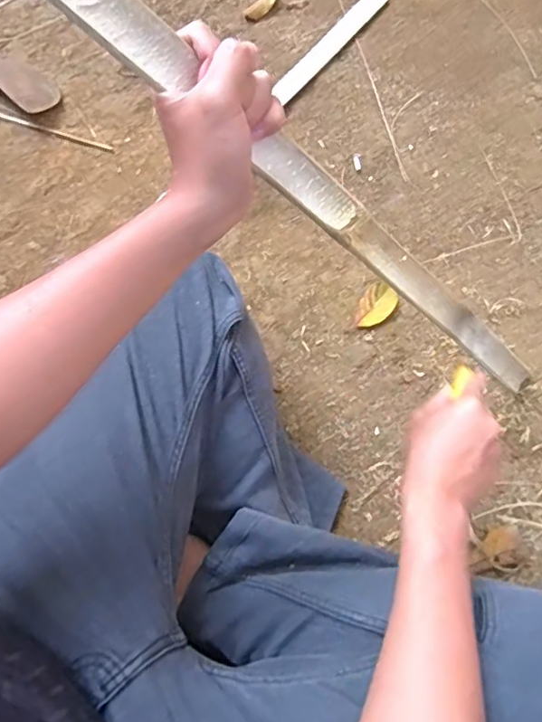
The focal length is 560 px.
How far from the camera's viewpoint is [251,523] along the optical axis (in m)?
0.581

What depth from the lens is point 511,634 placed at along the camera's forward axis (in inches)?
17.55

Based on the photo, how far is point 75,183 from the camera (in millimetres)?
898

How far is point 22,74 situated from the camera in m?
0.976

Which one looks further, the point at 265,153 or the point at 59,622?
the point at 59,622

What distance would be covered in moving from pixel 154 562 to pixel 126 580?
2.9cm

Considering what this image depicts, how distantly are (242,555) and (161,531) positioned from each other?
0.330 feet

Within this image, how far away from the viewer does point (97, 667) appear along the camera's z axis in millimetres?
448

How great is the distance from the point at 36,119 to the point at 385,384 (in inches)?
28.79

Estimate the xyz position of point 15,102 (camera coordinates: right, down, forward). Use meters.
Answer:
(-0.420, -0.429, 0.920)

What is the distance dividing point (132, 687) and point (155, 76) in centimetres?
42.2

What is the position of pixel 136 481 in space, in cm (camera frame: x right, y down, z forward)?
(-11.6, 10.2, 51.8)

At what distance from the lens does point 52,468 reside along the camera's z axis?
0.505 metres

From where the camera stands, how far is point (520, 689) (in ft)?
1.385

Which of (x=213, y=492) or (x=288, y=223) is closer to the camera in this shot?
(x=213, y=492)

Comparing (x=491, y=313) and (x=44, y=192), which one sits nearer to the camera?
(x=491, y=313)

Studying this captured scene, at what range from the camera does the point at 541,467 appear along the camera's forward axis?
0.704 meters

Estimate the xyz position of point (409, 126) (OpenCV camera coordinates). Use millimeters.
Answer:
(234, -397, 893)

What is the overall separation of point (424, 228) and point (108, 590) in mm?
636

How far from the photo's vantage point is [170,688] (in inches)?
18.08

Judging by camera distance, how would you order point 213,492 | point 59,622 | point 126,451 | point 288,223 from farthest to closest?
point 288,223 > point 213,492 > point 126,451 > point 59,622

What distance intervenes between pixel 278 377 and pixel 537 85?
681 millimetres

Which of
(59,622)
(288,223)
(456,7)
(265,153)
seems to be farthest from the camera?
(456,7)
